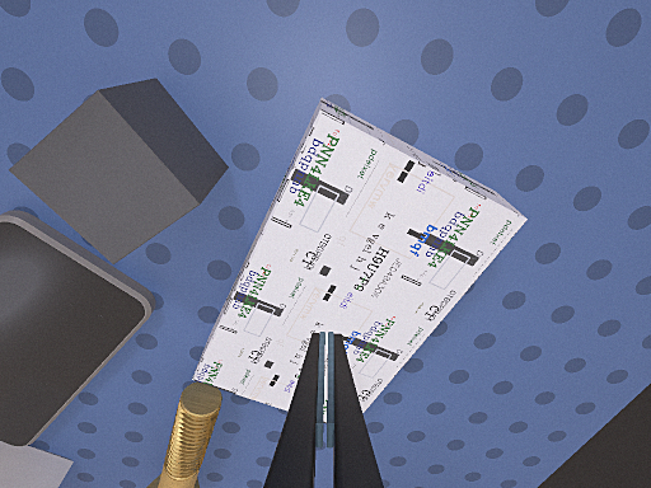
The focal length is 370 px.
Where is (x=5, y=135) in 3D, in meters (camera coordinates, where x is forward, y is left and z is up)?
(0.132, 0.115, 0.039)

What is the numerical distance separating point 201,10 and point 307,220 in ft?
0.24

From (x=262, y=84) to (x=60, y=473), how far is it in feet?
0.82

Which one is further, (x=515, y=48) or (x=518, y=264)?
(x=518, y=264)

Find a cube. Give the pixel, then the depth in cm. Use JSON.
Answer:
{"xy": [122, 167], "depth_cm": 10.0}

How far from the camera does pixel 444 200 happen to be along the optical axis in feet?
0.38

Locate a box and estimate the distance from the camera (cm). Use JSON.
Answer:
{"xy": [352, 261], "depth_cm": 12.5}

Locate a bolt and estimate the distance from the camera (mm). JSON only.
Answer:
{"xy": [190, 436], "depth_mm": 175}

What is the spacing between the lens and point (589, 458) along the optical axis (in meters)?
1.41

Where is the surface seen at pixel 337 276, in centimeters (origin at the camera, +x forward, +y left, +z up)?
(12.8, -0.4, -1.1)

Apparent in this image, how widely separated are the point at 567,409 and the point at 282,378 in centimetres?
16.4

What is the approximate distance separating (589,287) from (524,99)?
0.09 meters

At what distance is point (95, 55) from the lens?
0.392ft

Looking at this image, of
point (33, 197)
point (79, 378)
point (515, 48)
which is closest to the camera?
point (515, 48)

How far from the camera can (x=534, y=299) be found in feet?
0.55

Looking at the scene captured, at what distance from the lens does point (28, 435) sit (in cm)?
20.0

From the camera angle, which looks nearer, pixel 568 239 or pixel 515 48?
pixel 515 48

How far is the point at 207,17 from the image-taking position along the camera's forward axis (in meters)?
0.11

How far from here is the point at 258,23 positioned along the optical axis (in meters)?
0.12

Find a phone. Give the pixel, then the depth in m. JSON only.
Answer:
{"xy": [56, 322], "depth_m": 0.162}

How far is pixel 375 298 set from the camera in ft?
0.44
